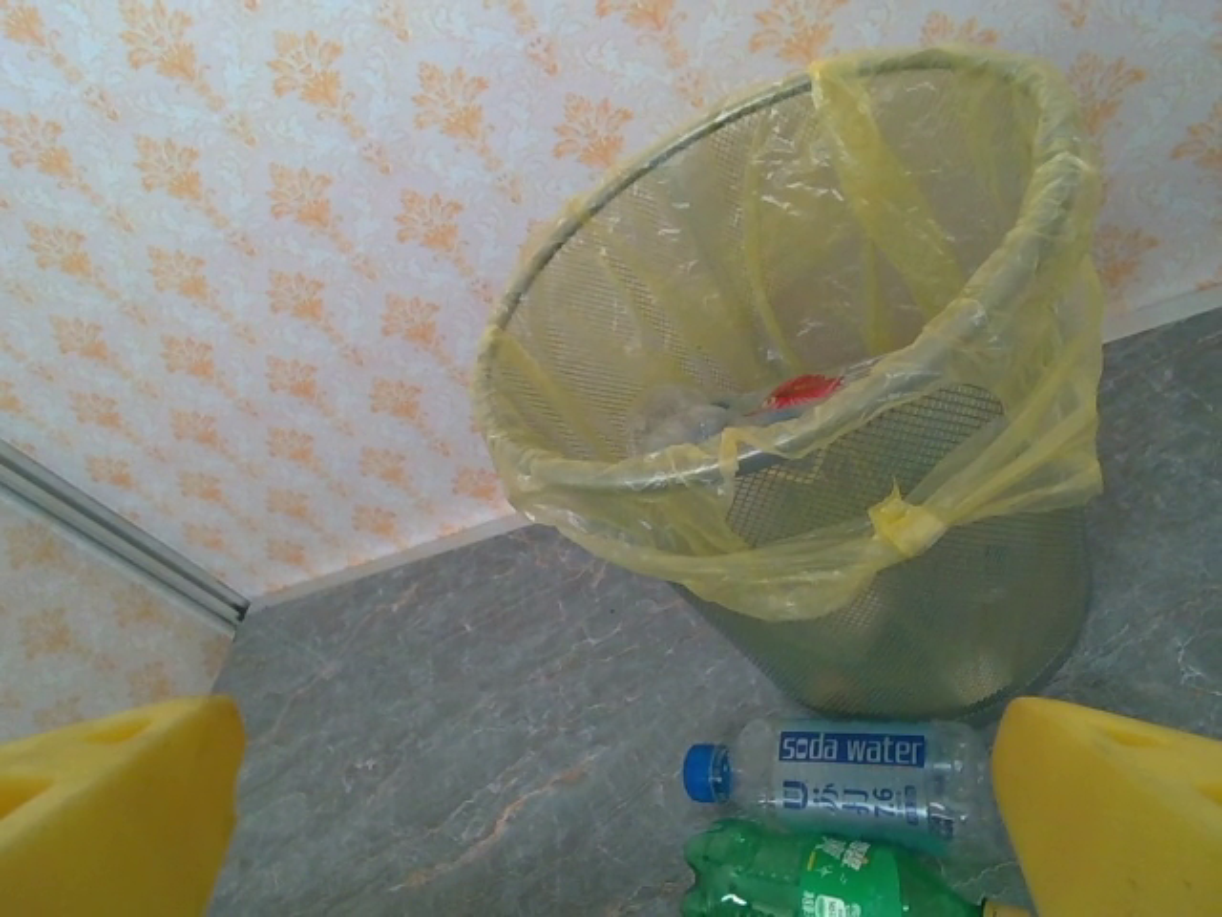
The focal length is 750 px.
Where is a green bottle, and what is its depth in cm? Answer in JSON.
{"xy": [757, 870], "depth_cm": 36.8}
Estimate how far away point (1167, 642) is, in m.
0.389
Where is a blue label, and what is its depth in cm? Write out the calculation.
Pixel: (888, 749)
Edge pixels: (779, 746), (924, 751)
Size in pixels = sqrt((924 - 779)^2 + (751 - 746)^2) = 145 px
Physical size: about 7.4 cm
Distance from the camera = focal length * physical size / size in pixels = 750 * 7.4 / 145 = 38.3 cm
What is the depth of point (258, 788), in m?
0.684
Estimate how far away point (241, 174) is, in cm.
53.8
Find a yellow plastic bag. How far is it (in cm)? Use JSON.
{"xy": [888, 209], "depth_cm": 38.8}
